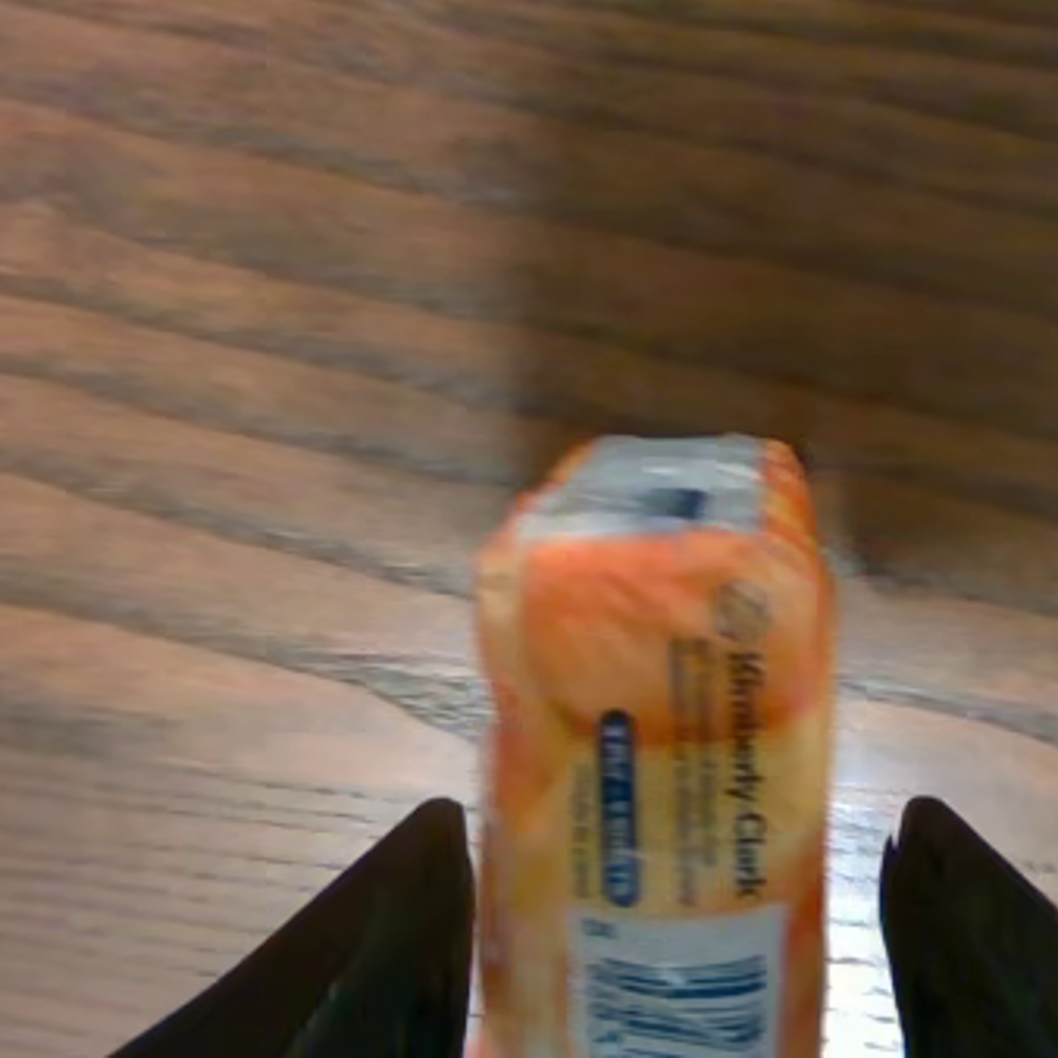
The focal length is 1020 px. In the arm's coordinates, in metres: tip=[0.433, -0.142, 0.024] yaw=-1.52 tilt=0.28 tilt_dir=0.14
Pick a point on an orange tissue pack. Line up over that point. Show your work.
Orange tissue pack: pixel (662, 749)
Where the gripper would land: (663, 855)
Gap right in the picture ≈ 0.001 m
Gap up in the picture ≈ 0.019 m
Picture right, in the arm's axes = (cos(yaw), sin(yaw)) = (cos(-1.52), sin(-1.52)) = (0.051, -0.999)
Picture up, in the arm's axes = (-sin(yaw), cos(yaw)) = (0.999, 0.051)
Move = gap right * picture right + gap up * picture up = 0.001 * (0.051, -0.999) + 0.019 * (0.999, 0.051) = (0.019, 0.000) m
New position = tip + move = (0.433, -0.142) + (0.019, 0.000) = (0.452, -0.142) m
Distance to move = sqrt(0.019^2 + 0.000^2) = 0.019 m
Already lined up (within 0.02 m)? 0.019 < 0.02, so yes
